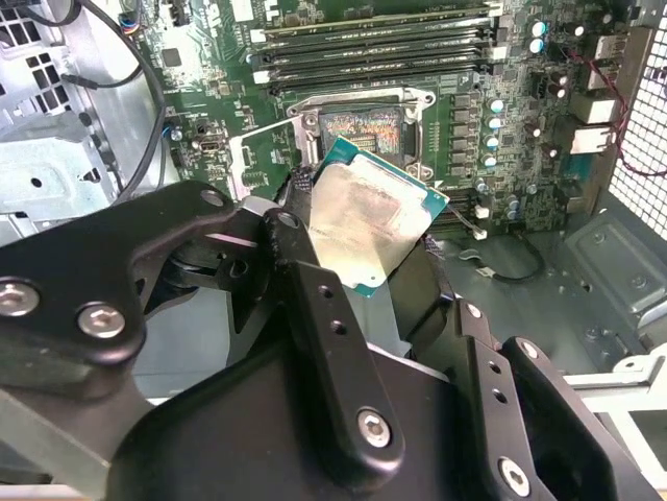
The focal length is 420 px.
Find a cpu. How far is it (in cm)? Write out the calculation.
Position in the image: (364, 224)
Endpoints: (312, 191), (412, 250)
Size in pixels = √((412 - 312)² + (250 - 191)²) = 116 px
Real size ≈ 4.2 cm
Distance = focal length × real size / size in pixels = 420 × 4.2 / 116 = 15.2 cm
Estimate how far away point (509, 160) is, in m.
0.307
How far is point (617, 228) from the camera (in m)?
0.264
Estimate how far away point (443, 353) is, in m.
0.106
